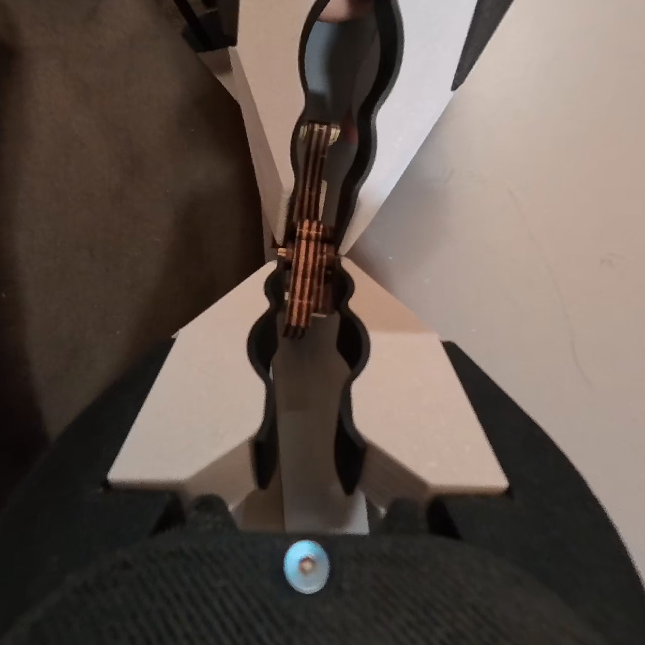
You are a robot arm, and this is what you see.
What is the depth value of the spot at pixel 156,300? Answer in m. 0.174 meters
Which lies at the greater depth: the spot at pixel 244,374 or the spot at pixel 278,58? the spot at pixel 278,58
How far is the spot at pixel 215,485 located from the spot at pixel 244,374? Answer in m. 0.024 meters
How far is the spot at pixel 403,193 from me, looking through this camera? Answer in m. 0.175 meters
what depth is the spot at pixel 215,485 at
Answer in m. 0.067 meters
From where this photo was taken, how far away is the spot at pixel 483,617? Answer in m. 0.049 meters
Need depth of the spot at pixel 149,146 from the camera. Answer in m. 0.175 meters
